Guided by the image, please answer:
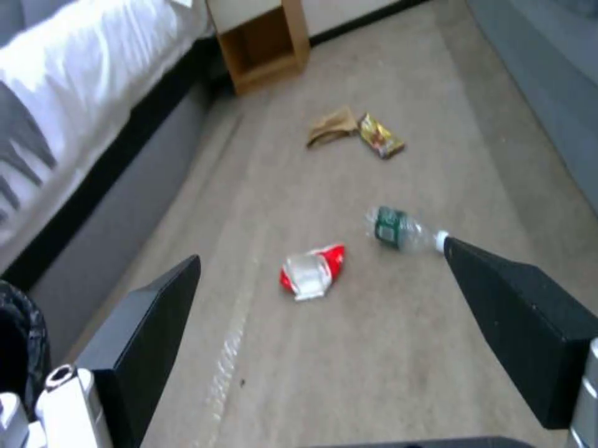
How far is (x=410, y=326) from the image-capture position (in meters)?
0.565

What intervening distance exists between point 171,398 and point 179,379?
3.4 centimetres

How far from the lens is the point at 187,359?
0.709m

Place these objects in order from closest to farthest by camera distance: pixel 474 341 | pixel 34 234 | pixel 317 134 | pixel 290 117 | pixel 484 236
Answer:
pixel 474 341
pixel 484 236
pixel 34 234
pixel 317 134
pixel 290 117

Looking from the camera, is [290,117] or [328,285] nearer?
[328,285]

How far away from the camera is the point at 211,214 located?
1.078m

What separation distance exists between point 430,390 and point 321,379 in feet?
0.609

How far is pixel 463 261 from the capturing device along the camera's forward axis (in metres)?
0.114

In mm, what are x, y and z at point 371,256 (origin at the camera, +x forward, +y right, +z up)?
(703, 166, -60)

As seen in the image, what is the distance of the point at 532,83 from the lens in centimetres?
76.6

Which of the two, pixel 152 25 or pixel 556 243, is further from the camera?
pixel 152 25

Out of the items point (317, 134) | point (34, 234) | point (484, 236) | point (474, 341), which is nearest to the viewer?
point (474, 341)

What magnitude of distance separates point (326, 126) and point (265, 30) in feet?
3.368

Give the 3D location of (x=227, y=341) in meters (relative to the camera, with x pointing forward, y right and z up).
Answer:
(0.699, -0.163, -0.205)

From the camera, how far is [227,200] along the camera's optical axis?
3.609 feet

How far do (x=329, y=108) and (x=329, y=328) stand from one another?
0.821 metres

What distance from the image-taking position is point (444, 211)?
0.707 m

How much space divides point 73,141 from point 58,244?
0.220 metres

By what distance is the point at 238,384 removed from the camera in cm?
62.1

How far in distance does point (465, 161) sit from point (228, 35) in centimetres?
139.8

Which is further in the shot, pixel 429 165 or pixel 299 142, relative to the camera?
pixel 299 142

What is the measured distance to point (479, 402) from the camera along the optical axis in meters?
0.454

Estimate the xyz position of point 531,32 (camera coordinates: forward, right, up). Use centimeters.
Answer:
(69.9, 53.3, 32.6)
